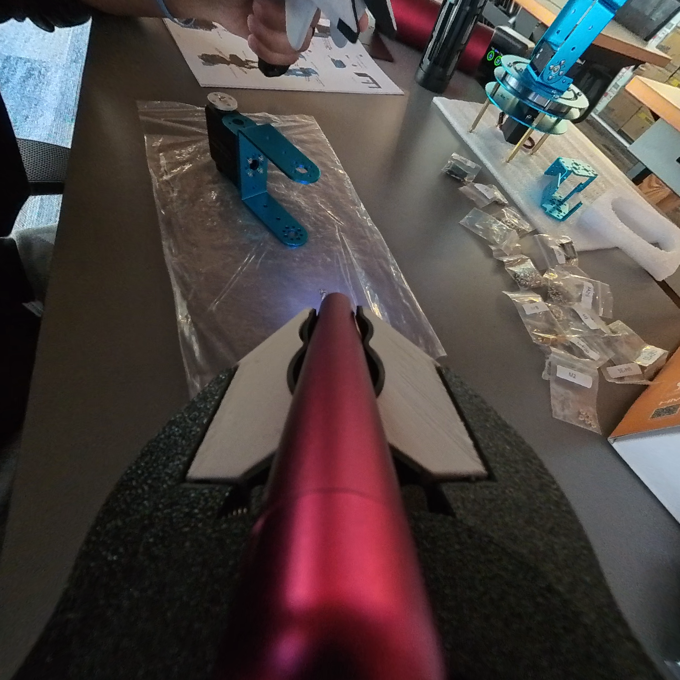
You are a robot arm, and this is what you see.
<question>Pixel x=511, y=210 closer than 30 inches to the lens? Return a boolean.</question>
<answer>True</answer>
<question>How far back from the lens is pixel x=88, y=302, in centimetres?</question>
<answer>17.0 centimetres</answer>
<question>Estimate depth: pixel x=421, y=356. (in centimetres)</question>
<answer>10.0 centimetres</answer>
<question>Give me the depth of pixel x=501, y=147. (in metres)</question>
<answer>0.405 metres</answer>
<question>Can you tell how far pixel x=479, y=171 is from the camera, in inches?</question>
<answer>14.4 inches</answer>
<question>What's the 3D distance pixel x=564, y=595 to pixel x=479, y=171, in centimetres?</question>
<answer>43.5 centimetres</answer>
